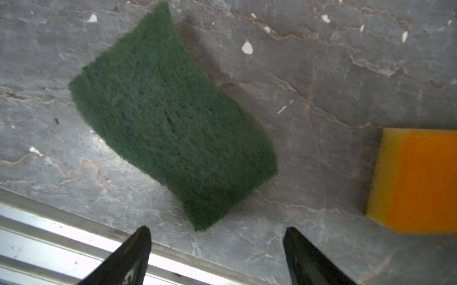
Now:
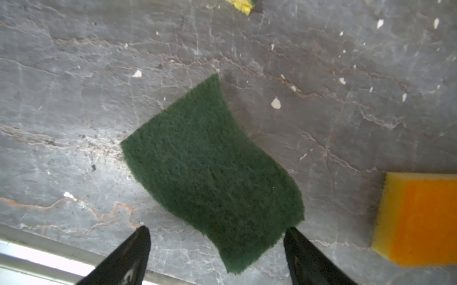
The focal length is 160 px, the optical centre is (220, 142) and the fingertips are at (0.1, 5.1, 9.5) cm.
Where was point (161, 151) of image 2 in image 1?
[111, 93]
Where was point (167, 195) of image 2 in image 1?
[120, 140]
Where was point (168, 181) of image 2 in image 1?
[121, 125]
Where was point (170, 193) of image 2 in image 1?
[123, 138]
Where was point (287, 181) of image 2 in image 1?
[255, 127]
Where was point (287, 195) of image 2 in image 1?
[256, 144]
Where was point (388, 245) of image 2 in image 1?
[384, 210]
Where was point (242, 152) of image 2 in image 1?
[199, 92]
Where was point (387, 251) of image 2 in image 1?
[383, 217]
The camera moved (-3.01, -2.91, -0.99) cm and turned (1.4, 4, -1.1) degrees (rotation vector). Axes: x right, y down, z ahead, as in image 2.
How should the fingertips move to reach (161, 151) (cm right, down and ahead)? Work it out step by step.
In image 1: (111, 93)
Lens distortion: small
With the camera's turn undone = (111, 93) rotated by (-1.4, -4, 1.1) degrees = (96, 93)
Shift in x = 96 − 161 = -65 px
Pixels from centre = 96 − 220 = -124 px
Depth = (focal length × move right − pixels from centre × move ahead) / shift = (160 × (-3.01) − (-124) × (-0.99)) / (-65) = (-481.6 − 122.76) / (-65) = -604.36 / (-65) = 9.3 cm
Right of the camera = (x − centre x) × depth / focal length = (161 − 220) × 9.3 / 160 = -3.4 cm
Down from the camera = (y − centre y) × depth / focal length = (151 − 142) × 9.3 / 160 = 0.5 cm
Offset = (right, down, depth) − fingertips = (-3.4, 0.5, 9.3) − (0.1, 5.1, 9.5) = (-3.5, -4.6, -0.2) cm
If I closed now, would that point be between the fingertips? no
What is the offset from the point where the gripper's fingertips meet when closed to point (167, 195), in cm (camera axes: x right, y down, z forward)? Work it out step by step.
In image 1: (120, 140)
Lens distortion: small
With the camera's turn undone = (120, 140) rotated by (-1.4, -4, 1.1) degrees = (104, 142)
Shift in x = 104 − 167 = -63 px
Pixels from centre = 104 − 220 = -116 px
Depth = (focal length × move right − pixels from centre × move ahead) / shift = (160 × (-3.01) − (-116) × (-0.99)) / (-63) = (-481.6 − 114.84) / (-63) = -596.44 / (-63) = 9.5 cm
Right of the camera ≈ -3.1 cm
Down from the camera ≈ 2.9 cm
Offset = (right, down, depth) − fingertips = (-3.1, 2.9, 9.5) − (0.1, 5.1, 9.5) = (-3.2, -2.2, 0.0) cm
If I closed now, would that point be between the fingertips? no
